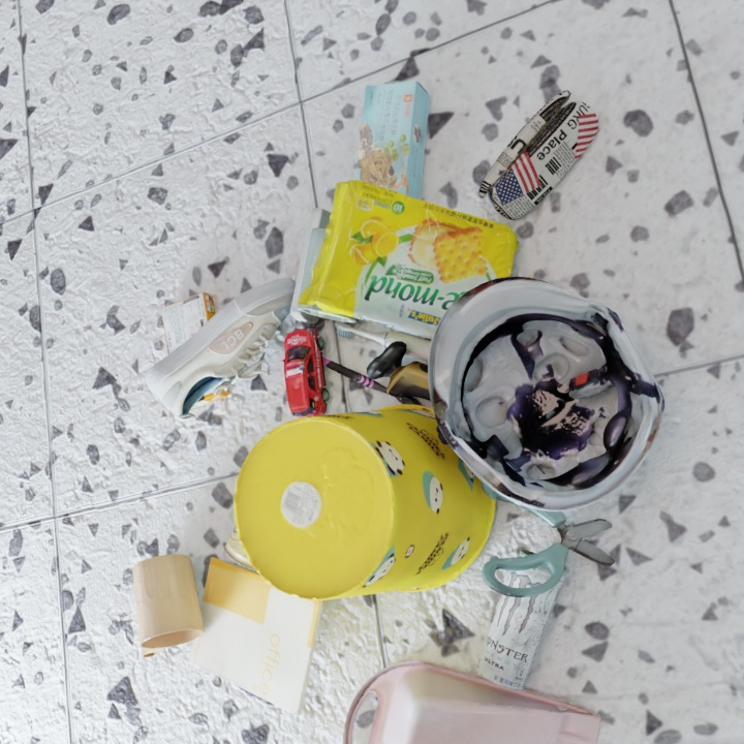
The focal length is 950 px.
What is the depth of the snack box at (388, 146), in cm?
123.4
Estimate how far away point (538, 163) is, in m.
1.11
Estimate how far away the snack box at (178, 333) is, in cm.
133.6
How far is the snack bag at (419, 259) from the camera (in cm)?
113.2
